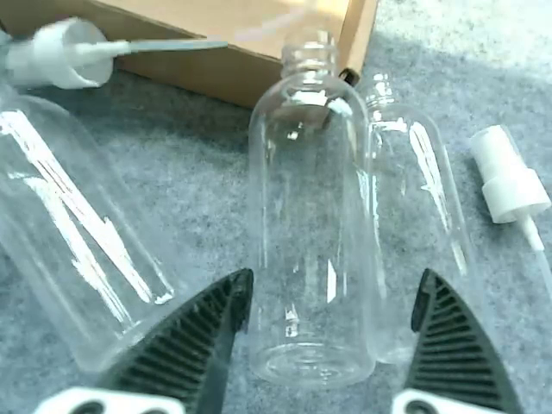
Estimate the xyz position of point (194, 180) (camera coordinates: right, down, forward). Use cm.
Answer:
(-3.8, -1.1, 16.1)

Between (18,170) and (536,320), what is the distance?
0.711 feet

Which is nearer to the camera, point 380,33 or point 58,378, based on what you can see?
point 58,378

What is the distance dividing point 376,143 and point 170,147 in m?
0.09

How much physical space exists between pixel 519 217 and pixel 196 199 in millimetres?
138

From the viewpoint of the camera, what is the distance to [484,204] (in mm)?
177

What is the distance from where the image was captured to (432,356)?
3.51 inches

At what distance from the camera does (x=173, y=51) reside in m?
0.16

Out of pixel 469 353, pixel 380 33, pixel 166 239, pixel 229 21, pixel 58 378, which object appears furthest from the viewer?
pixel 380 33

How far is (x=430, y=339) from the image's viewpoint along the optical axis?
9.5cm

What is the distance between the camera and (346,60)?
0.16m

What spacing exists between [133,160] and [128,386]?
104 millimetres

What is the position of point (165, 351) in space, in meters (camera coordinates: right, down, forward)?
(-0.028, 0.033, 0.089)

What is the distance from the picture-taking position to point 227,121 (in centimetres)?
17.3

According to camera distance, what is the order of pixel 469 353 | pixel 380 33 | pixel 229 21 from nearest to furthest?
pixel 469 353, pixel 229 21, pixel 380 33

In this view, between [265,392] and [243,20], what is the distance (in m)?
0.16

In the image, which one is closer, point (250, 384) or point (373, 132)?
point (250, 384)

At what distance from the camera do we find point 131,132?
164 mm

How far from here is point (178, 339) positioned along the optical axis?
9.3cm

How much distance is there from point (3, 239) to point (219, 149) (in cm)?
8.6

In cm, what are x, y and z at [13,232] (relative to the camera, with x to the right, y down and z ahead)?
(-9.9, 0.9, 14.1)

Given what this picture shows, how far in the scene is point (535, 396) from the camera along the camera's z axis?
6.02 inches

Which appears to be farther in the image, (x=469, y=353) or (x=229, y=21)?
(x=229, y=21)
